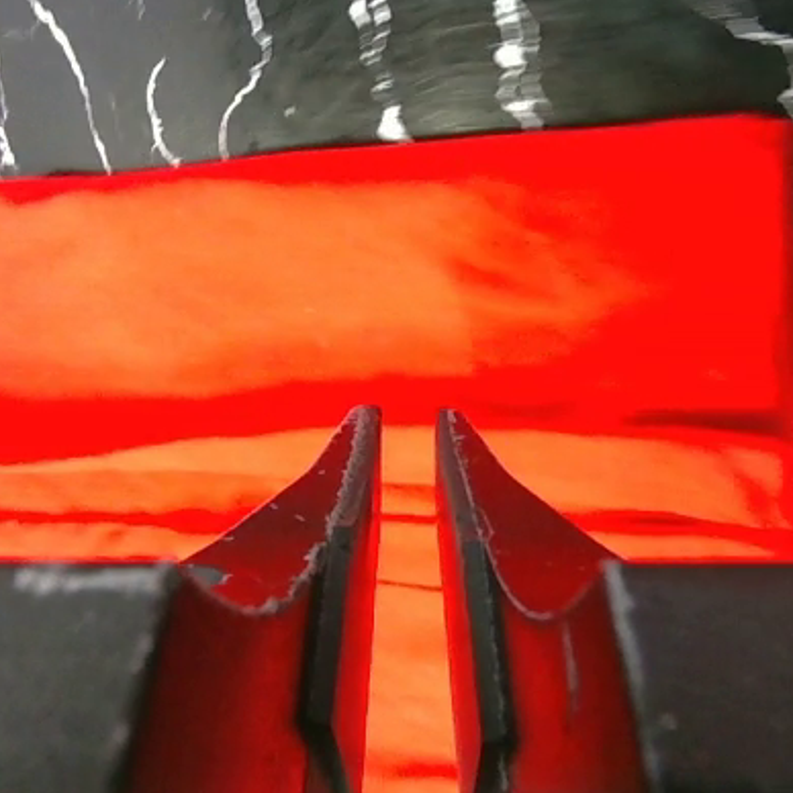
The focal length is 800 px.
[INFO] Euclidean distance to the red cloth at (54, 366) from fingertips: 17.5 centimeters.
